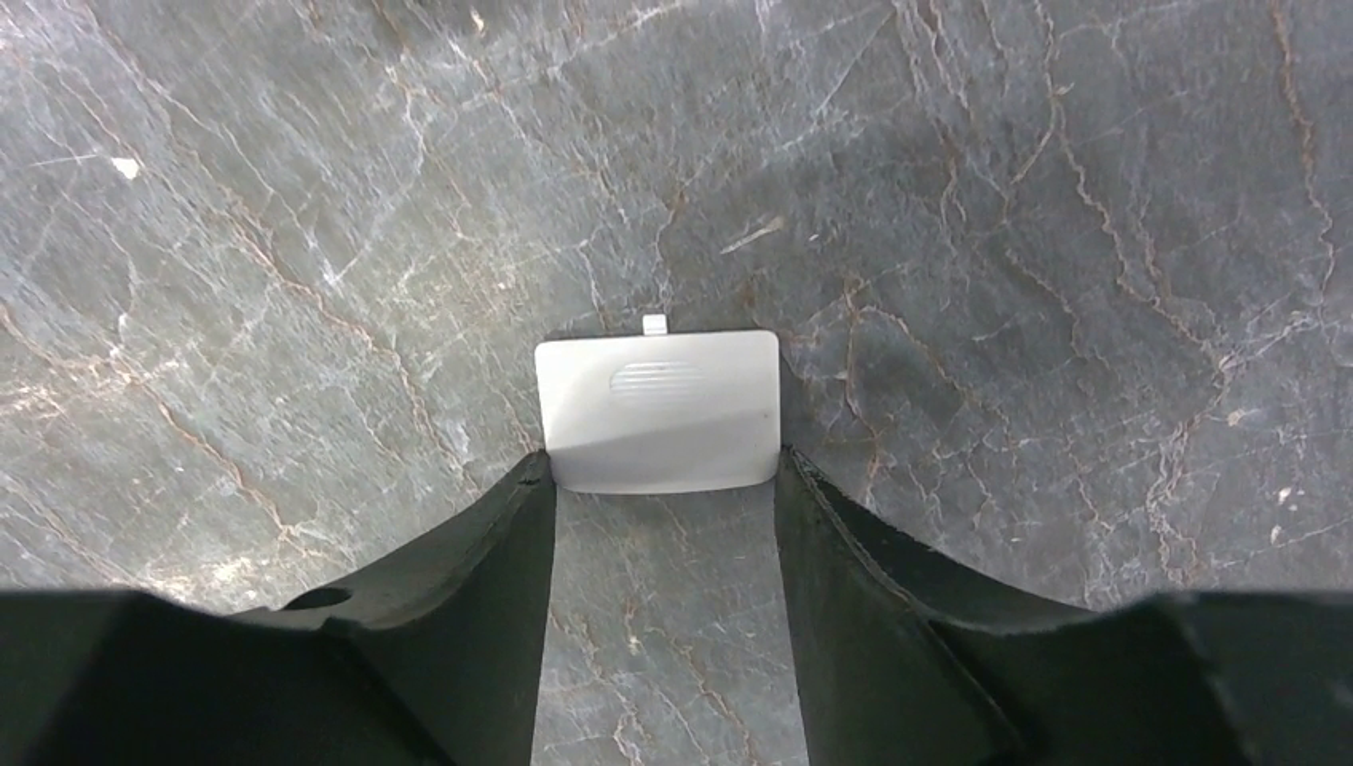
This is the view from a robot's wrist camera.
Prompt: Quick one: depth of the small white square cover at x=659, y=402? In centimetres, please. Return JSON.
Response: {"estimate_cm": 14.0}

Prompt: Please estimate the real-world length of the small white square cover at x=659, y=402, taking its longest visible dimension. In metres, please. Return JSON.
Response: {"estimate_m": 0.049}

